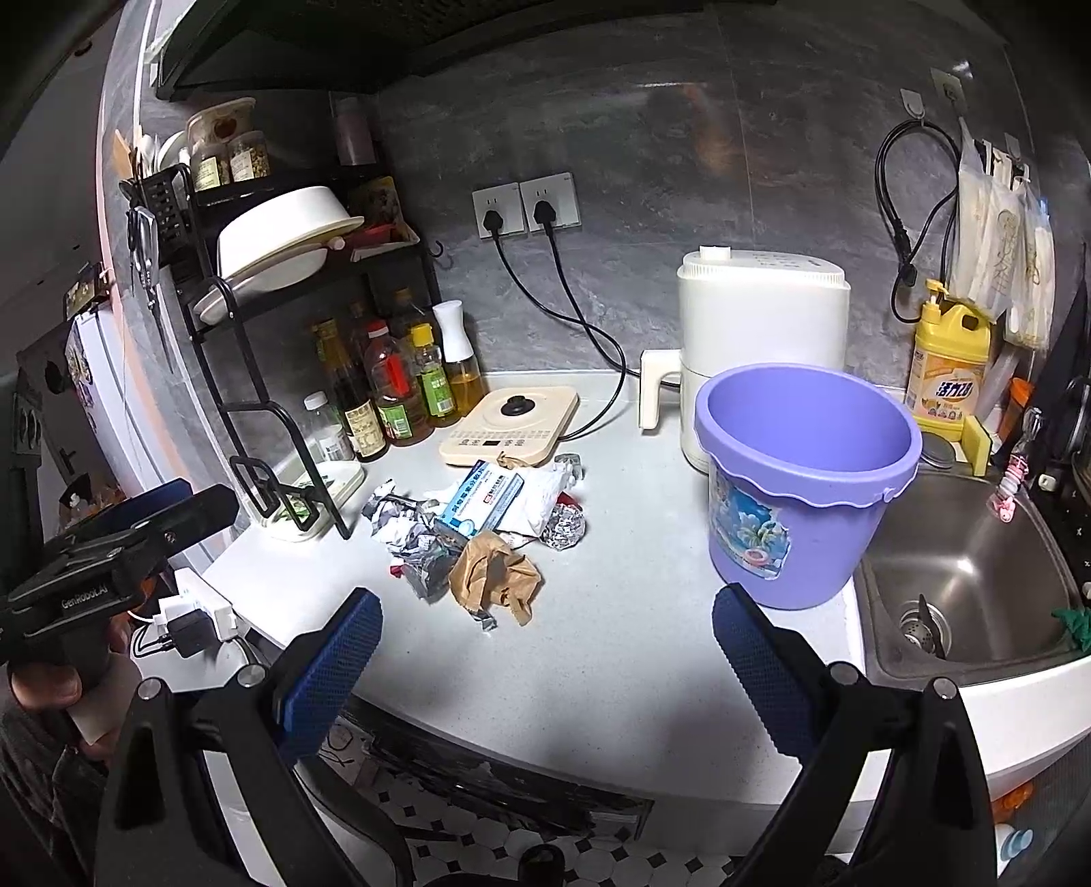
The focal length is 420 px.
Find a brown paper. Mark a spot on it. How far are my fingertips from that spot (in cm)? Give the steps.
Where the fingertips would meet: at (549, 583), depth ≈ 12.9 cm
Brown paper: at (490, 574), depth ≈ 37.3 cm
Forward = object depth − fingertip depth = 37.3 − 12.9 = 24.4 cm
Right of the fingertips ≈ -5.1 cm
Down from the fingertips ≈ 6.1 cm
Distance = √(forward² + right² + down²) = √(24.4² + (-5.1)² + 6.1²) = 25.7 cm
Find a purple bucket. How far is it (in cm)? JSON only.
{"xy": [812, 451], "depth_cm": 36.5}
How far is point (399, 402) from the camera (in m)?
0.663
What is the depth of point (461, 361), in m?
0.709
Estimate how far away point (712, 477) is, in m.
0.328
